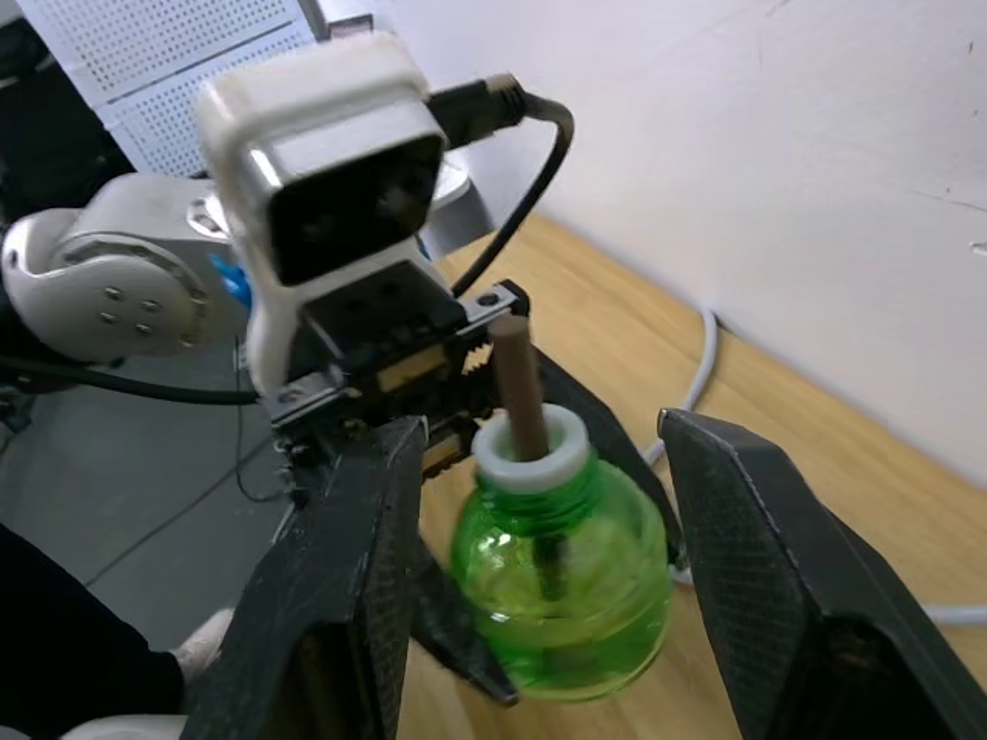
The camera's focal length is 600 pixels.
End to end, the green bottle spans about 6.1 centimetres.
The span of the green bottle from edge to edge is 4.0 centimetres.
